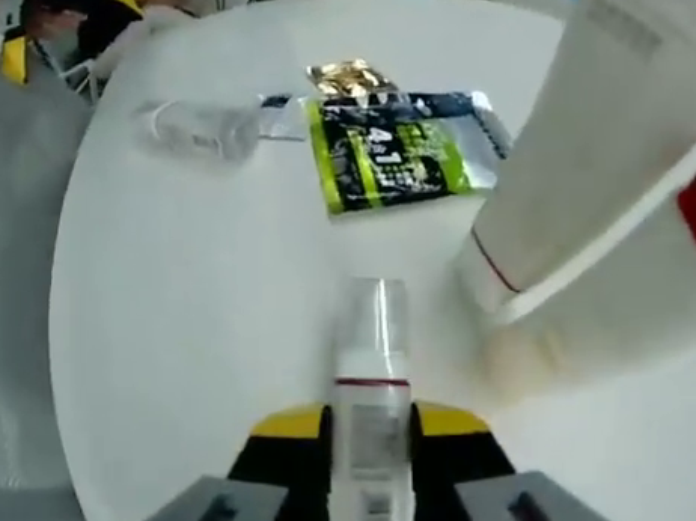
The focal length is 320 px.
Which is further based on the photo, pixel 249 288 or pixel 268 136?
pixel 268 136

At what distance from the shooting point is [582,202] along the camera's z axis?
0.245ft

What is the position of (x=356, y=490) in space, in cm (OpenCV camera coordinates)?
(0.1, 8.0, 8.9)

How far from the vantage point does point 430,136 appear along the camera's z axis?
209 millimetres

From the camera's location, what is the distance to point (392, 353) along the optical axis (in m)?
0.108

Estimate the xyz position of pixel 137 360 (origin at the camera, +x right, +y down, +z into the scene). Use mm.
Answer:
(-112, 52, 134)

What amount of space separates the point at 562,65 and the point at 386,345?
0.358 ft

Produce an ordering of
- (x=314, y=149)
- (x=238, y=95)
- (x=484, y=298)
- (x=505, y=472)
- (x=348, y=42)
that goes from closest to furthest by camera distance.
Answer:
1. (x=505, y=472)
2. (x=484, y=298)
3. (x=314, y=149)
4. (x=238, y=95)
5. (x=348, y=42)

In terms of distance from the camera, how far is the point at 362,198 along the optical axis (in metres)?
0.181

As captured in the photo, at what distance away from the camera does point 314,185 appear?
0.617ft

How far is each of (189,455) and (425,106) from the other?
27.9 cm

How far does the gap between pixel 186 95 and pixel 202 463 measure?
30.0cm

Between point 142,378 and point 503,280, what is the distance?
18.2cm

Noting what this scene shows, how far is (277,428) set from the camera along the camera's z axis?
0.088 m

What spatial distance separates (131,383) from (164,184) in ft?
0.435

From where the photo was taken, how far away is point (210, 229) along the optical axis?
172 millimetres

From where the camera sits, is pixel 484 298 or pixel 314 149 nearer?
pixel 484 298

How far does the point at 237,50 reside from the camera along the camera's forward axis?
29.5 centimetres

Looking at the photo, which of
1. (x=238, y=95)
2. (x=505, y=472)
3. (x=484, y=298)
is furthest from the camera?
(x=238, y=95)

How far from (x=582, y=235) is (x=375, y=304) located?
77 mm

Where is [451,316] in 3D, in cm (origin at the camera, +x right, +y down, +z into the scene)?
(5.1, 2.8, 14.9)

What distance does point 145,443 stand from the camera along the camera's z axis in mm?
113
